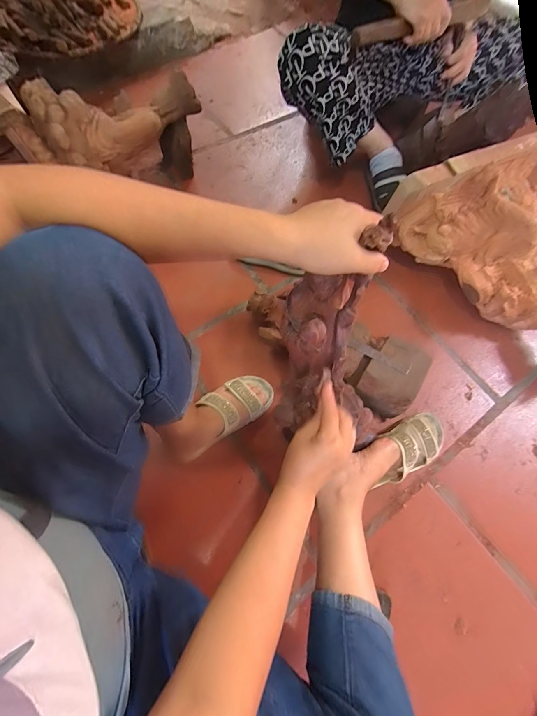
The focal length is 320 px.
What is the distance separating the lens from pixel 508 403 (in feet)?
2.318

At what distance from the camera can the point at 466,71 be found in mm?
752

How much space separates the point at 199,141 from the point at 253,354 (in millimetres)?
703

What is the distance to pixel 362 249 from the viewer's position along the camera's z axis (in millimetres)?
298

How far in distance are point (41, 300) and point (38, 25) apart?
1.270m

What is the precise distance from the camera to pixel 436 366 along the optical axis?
0.723m

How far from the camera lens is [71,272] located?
198 mm

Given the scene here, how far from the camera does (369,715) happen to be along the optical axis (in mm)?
333

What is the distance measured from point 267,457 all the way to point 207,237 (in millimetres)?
463

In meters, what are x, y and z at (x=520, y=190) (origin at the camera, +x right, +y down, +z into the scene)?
(0.566, -0.375, 0.735)

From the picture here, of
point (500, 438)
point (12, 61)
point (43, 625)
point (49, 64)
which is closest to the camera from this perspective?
point (43, 625)

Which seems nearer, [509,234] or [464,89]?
[509,234]

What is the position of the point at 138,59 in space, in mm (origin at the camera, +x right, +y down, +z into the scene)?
(-406, -928, 1015)

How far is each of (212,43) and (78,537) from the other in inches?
58.23

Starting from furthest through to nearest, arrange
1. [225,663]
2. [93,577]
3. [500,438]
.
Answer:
1. [500,438]
2. [93,577]
3. [225,663]

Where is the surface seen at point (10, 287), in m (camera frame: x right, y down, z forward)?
(-0.158, -0.042, 0.196)

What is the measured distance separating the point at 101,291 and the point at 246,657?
0.317 meters

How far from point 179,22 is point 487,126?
1007 mm

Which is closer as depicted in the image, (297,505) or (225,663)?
(225,663)

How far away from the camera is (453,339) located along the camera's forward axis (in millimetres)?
763

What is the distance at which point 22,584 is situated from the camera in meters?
0.210

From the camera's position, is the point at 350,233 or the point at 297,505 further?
the point at 297,505

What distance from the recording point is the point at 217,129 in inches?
38.73
